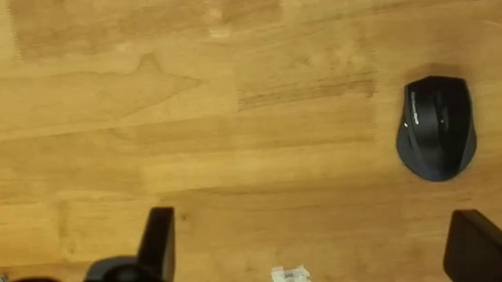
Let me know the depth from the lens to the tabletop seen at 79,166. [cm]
About 56.6 cm from the camera.
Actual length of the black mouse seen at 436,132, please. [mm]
100 mm end to end.
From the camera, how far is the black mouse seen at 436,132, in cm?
Roughly 46.3 cm.
